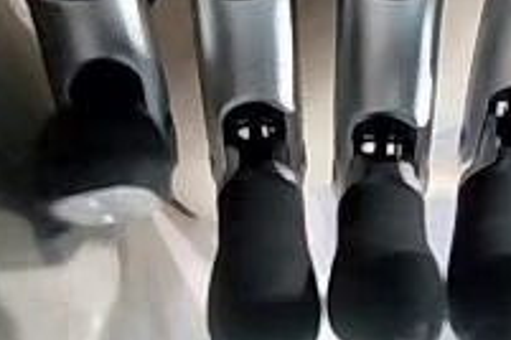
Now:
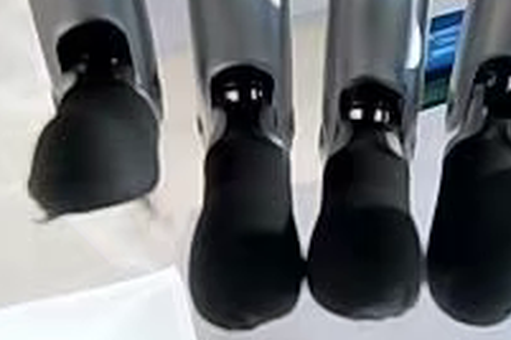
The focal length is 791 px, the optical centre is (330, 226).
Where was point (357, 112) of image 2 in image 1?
moved
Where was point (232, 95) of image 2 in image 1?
moved
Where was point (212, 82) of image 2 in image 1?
moved
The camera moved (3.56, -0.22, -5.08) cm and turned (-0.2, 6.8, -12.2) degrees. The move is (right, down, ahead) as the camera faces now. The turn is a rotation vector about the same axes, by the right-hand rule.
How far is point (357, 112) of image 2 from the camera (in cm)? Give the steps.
In image 1: it moved, so can't triangulate
Depth by eye ~ 14.2 cm
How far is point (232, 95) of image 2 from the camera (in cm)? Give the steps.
In image 1: it moved, so can't triangulate
Depth by eye ~ 14.3 cm
